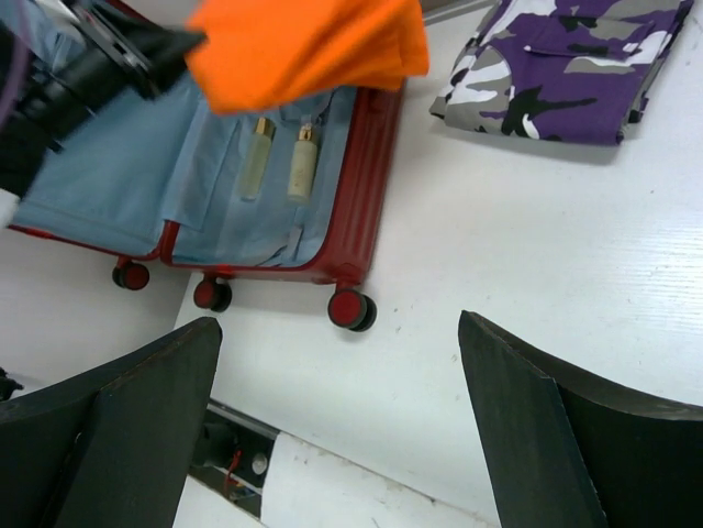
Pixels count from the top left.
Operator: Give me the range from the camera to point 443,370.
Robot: 21 inches
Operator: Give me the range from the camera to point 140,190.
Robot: 32 inches
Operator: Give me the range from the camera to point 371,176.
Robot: 24 inches
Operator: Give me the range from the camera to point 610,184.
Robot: 19 inches
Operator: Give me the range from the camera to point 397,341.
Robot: 23 inches
